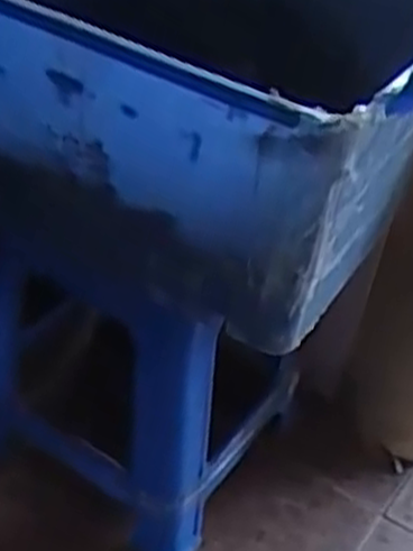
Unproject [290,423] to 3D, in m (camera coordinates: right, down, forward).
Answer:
(0.124, 0.219, 1.301)

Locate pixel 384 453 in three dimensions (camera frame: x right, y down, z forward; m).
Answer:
(0.261, 0.262, 1.287)

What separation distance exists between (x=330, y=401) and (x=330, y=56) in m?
0.56

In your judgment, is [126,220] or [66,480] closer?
[126,220]

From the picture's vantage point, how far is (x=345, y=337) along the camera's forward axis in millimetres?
1224

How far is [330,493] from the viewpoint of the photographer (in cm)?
125.8

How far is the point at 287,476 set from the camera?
1.27m

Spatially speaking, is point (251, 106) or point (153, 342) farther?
point (153, 342)

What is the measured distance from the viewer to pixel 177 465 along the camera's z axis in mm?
1007

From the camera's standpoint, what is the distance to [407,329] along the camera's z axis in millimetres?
1172

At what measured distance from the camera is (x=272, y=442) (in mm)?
1301

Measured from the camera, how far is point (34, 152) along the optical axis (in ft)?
2.67

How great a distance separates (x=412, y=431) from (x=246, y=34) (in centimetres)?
60.7

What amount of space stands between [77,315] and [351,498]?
0.51 m

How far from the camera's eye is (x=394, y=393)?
4.072ft

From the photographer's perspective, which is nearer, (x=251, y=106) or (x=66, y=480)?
(x=251, y=106)

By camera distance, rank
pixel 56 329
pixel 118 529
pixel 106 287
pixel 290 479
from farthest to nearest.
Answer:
1. pixel 290 479
2. pixel 118 529
3. pixel 56 329
4. pixel 106 287

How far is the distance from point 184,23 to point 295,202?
380 millimetres

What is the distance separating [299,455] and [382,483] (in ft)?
0.41

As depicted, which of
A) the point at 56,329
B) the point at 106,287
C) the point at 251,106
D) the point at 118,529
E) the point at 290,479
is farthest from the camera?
the point at 290,479

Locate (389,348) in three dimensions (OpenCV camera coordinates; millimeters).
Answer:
(248, 100, 1206)

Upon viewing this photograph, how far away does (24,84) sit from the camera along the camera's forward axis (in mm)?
760

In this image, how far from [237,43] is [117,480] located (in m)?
0.53
